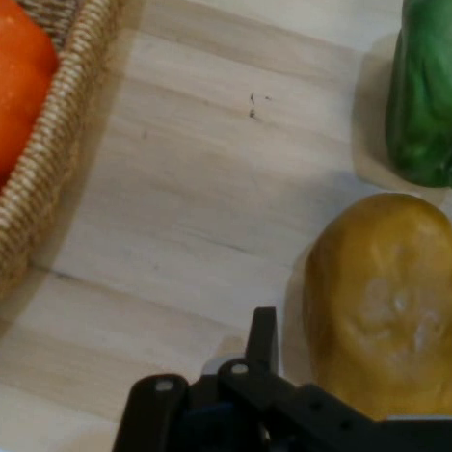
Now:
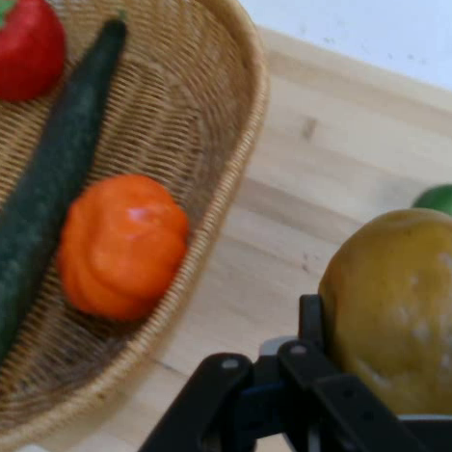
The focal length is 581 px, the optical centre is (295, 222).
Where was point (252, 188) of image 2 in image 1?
[162, 5]
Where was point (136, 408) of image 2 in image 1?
[23, 337]
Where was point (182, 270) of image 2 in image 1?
[42, 120]
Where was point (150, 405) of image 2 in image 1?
[45, 331]
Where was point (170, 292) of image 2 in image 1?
[24, 159]
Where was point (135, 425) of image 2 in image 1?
[25, 361]
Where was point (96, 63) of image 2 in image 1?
out of view
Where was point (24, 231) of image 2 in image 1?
out of view
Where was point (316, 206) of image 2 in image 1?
[261, 25]
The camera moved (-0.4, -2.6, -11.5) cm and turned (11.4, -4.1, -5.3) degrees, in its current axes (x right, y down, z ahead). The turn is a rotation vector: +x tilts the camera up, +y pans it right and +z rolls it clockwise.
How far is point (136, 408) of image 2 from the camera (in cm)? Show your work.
Match in image 1: (23, 337)
Lens distortion: small
Without the rotation = (23, 337) rotated by (-11.4, 4.1, 5.3) degrees = (44, 433)
Parallax in x = 44 - 136 = -92 px
Pixels from centre = 44 - 295 = -251 px
Depth = (focal length * move right - pixels from centre * move ahead) / parallax = (581 * (-0.4) - (-251) * (-11.5)) / (-92) = (-232.4 - 2886.5) / (-92) = -3118.9 / (-92) = 33.9 cm
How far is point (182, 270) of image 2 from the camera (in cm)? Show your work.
Match in image 1: (42, 120)
Lens distortion: small
Without the rotation = (42, 120) rotated by (-11.4, 4.1, 5.3) degrees = (99, 218)
Parallax in x = 99 - 182 = -83 px
Pixels from centre = 99 - 295 = -196 px
Depth = (focal length * move right - pixels from centre * move ahead) / parallax = (581 * (-0.4) - (-196) * (-11.5)) / (-83) = (-232.4 - 2254) / (-83) = -2486.4 / (-83) = 30.0 cm
